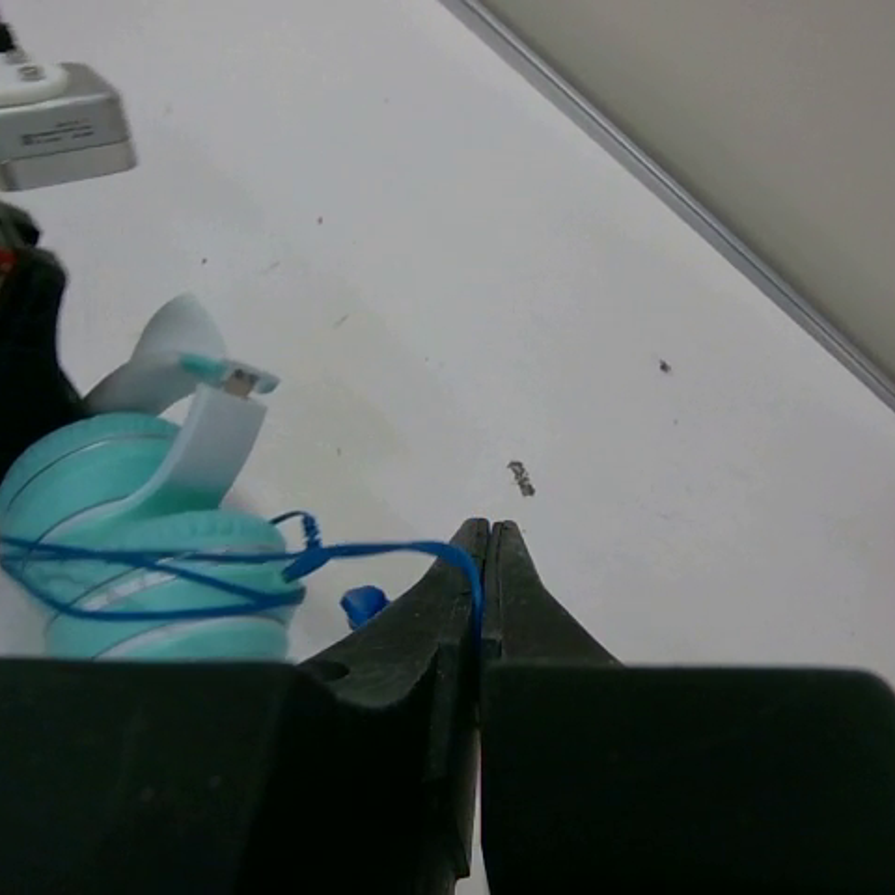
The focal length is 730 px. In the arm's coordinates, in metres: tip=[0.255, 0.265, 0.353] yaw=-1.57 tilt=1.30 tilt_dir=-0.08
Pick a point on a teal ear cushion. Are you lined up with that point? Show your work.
Teal ear cushion: pixel (101, 457)
Going straight down, the gripper lands at: (356, 690)
Offset right in the picture ~ -0.113 m
Offset up in the picture ~ 0.059 m
Picture right, in the arm's axes = (cos(yaw), sin(yaw)) = (cos(-1.57), sin(-1.57)) = (0.001, -1.000)
Picture up, in the arm's axes = (-sin(yaw), cos(yaw)) = (1.000, 0.001)
Move = offset right * picture right + offset up * picture up = -0.113 * (0.001, -1.000) + 0.059 * (1.000, 0.001) = (0.059, 0.113) m
New position = tip + move = (0.255, 0.265) + (0.059, 0.113) = (0.314, 0.378) m
Length of the move = sqrt(0.059**2 + 0.113**2) = 0.127 m
Lined up (within 0.02 m)? 0.127 >= 0.02, so no
